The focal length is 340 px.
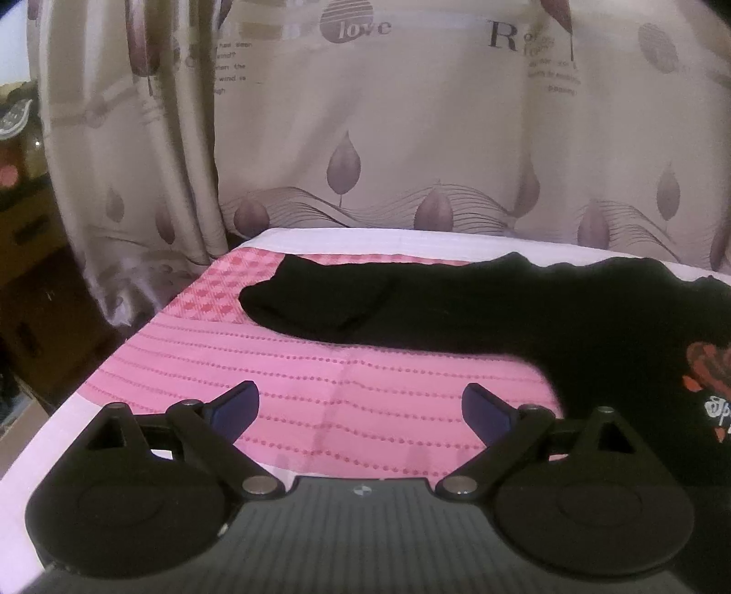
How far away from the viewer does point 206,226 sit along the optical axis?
50.4 centimetres

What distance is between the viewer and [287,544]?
45 millimetres

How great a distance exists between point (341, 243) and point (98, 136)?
536 mm

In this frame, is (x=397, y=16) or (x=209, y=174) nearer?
(x=397, y=16)

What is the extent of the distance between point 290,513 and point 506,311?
0.964ft

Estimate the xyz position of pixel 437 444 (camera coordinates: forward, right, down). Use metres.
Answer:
(0.213, 0.049, 0.094)

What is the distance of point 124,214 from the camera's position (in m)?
0.540

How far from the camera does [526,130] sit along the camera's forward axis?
1.229ft

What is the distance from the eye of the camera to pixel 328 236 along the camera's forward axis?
493 mm

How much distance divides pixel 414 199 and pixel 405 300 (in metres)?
0.213

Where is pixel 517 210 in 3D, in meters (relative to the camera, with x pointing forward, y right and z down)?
(0.439, 0.217, -0.133)

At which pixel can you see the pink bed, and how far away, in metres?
(319,402), 0.248 metres

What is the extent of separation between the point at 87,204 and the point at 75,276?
0.171 metres

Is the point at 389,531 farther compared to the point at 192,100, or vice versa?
the point at 192,100

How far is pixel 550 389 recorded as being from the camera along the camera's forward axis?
0.234 meters

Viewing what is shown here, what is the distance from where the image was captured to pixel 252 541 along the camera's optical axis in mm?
45

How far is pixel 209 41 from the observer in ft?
1.065
